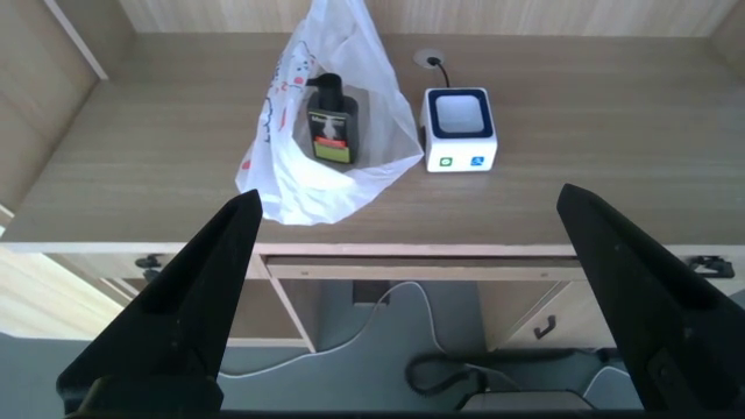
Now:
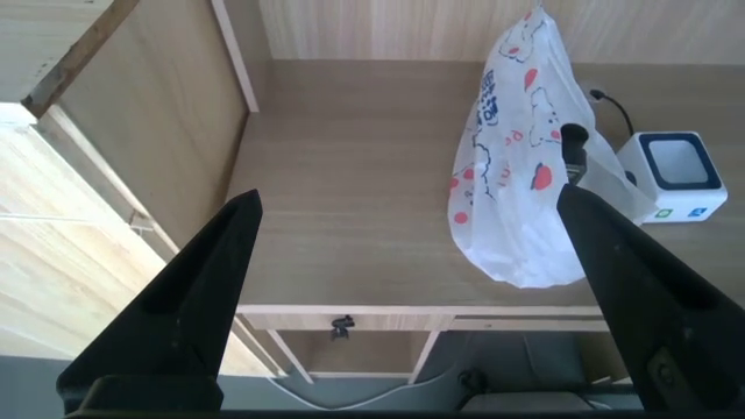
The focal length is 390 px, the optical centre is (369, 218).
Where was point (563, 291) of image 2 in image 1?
[332, 230]
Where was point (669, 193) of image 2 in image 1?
[443, 141]
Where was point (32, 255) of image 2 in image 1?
out of view
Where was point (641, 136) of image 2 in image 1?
[431, 92]
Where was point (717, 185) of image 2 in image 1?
[489, 134]
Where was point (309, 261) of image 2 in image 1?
[112, 205]
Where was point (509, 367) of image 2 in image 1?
[411, 336]
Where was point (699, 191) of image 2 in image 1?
[471, 139]
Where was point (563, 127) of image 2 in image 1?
[322, 76]
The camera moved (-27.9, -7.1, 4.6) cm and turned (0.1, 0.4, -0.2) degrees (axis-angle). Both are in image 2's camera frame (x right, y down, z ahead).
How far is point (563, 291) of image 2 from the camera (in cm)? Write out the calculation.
Match in image 1: (332, 230)
Lens distortion: small
With the camera's turn undone = (332, 230) rotated by (-0.1, -0.4, 0.2) degrees = (329, 231)
Parallax in x = 329 - 563 = -234 px
Pixels from centre = 329 - 369 = -40 px
Depth = (focal length × move right - pixels from centre × move ahead) / parallax = (390 × (-27.9) - (-40) × 4.6) / (-234) = (-10881 - (-184)) / (-234) = -10697 / (-234) = 45.7 cm
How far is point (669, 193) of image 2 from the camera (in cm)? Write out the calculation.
Match in image 1: (443, 141)
Lens distortion: small
With the camera's turn undone = (443, 141) rotated by (-0.1, -0.4, 0.2) degrees = (440, 142)
Parallax in x = 440 - 669 = -229 px
Pixels from centre = 440 - 369 = 71 px
Depth = (focal length × move right - pixels from centre × move ahead) / parallax = (390 × (-27.9) - 71 × 4.6) / (-229) = (-10881 - 326.6) / (-229) = -11207.6 / (-229) = 48.9 cm
